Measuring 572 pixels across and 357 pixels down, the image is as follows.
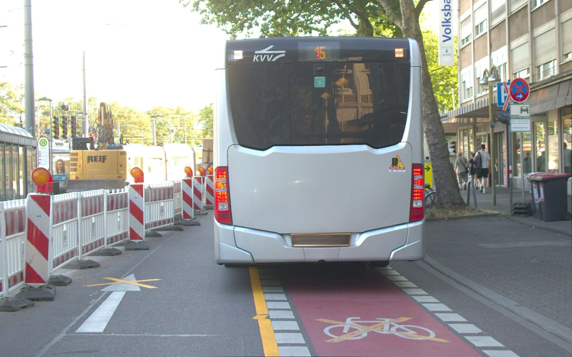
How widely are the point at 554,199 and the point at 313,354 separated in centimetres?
1558

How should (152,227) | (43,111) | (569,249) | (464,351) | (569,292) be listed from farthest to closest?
(43,111), (152,227), (569,249), (569,292), (464,351)

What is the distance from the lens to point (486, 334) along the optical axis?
9388 mm

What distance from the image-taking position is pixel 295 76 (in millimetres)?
11522

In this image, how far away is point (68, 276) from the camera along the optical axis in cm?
1373

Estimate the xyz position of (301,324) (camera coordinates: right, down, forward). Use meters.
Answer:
(0.17, 1.45, 9.94)

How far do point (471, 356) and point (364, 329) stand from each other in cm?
151

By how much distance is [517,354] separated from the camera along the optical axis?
8.49 meters

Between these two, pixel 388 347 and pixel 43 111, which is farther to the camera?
pixel 43 111

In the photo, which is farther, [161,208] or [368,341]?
[161,208]

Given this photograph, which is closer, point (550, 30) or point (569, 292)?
point (569, 292)

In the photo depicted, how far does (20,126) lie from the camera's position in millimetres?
36000

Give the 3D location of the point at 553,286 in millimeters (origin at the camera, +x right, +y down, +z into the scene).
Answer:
(3334, 1377, 12649)

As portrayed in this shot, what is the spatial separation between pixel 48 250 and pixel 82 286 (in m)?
1.16

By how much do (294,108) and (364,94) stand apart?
2.65 feet

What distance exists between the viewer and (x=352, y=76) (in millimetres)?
11590

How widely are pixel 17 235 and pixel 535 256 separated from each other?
8545 mm

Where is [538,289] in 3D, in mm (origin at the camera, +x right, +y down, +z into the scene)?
(3109, 1395, 12472)

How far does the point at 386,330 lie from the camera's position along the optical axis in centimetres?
956

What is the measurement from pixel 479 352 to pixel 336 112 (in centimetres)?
390

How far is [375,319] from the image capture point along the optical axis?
1035 cm

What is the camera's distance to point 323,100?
11.6 metres

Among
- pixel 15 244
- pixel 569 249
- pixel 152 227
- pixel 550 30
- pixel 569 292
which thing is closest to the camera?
pixel 15 244
